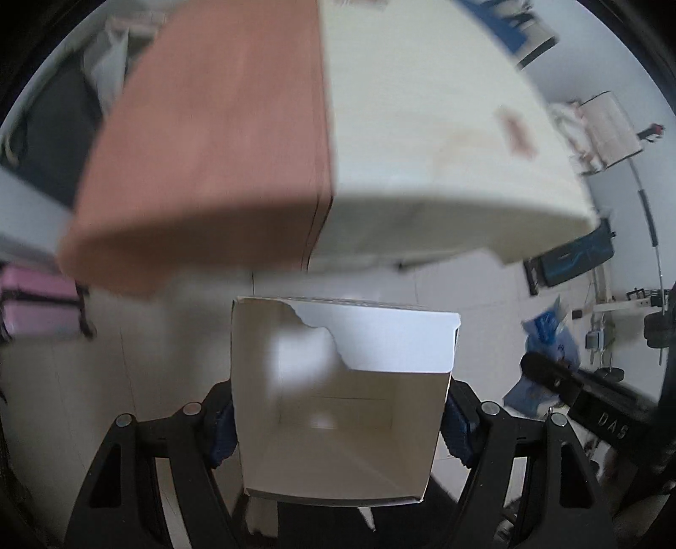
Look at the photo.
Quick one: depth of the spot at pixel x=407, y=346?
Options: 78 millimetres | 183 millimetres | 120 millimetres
78 millimetres
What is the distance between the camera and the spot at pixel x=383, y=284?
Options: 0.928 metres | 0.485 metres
0.928 metres
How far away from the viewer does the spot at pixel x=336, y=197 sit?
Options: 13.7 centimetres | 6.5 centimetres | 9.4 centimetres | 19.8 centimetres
19.8 centimetres
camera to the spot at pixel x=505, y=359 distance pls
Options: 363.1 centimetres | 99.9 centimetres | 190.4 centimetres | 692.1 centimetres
99.9 centimetres
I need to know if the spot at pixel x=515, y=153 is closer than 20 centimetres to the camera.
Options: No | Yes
No
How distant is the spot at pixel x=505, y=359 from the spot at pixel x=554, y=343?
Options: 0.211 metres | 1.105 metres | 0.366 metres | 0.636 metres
1.105 metres
